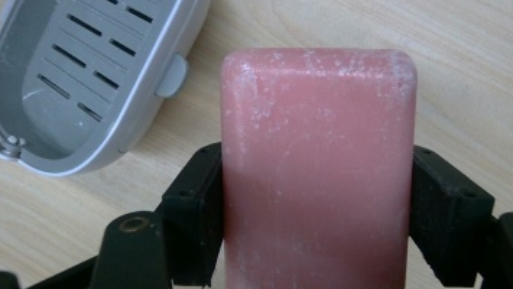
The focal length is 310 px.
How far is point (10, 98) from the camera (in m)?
0.152
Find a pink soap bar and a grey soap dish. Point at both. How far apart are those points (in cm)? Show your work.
Pink soap bar: at (318, 104), depth ≈ 7.2 cm
Grey soap dish: at (100, 31), depth ≈ 14.9 cm
Offset across the image ≈ 10.7 cm
Depth offset = 14.9 − 7.2 = 7.7 cm
Total distance = √(offset across the image² + depth offset²) = √(10.7² + 7.7²) = 13.2 cm
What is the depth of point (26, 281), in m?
0.189
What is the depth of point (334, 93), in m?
0.072
